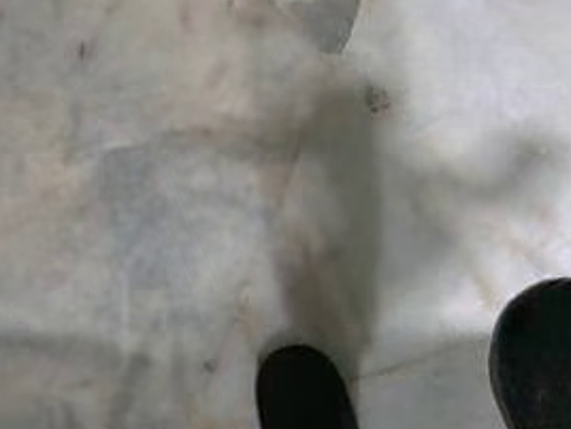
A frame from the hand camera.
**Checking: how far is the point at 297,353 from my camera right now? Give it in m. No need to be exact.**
About 0.66 m from the camera.

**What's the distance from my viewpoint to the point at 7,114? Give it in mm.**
I'd say 693 mm.

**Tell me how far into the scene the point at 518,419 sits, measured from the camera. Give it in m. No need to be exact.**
It's 0.10 m away.

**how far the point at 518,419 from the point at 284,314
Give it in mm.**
I'd say 577 mm.

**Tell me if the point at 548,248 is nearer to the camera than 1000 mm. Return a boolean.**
True

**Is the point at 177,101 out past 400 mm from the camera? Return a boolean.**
True

